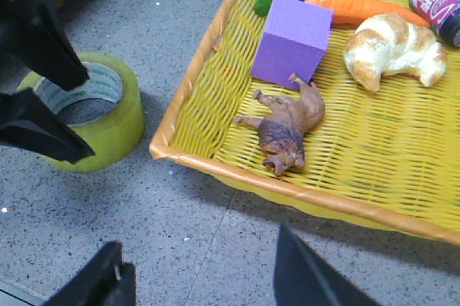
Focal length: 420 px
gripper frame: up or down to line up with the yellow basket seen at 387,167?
It's down.

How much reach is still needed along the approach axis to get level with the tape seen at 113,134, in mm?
Roughly 252 mm ahead of the tips.

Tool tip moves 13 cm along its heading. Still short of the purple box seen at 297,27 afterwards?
Yes.

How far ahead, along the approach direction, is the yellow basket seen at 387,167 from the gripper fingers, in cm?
About 25.0 cm, forward only.

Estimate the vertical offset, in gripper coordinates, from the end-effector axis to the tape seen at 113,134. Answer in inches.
The gripper's vertical error to the tape seen at 113,134, expressed in its own frame, is 1.7 in down.

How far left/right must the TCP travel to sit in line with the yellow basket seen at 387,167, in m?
From here, 0.167 m to the right.

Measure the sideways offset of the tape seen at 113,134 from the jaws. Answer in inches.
2.9 in to the left, approximately.

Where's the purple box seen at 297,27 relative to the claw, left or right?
I'm going with right.

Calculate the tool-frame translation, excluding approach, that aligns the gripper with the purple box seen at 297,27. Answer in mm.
Shift 92 mm to the right and 43 mm up.

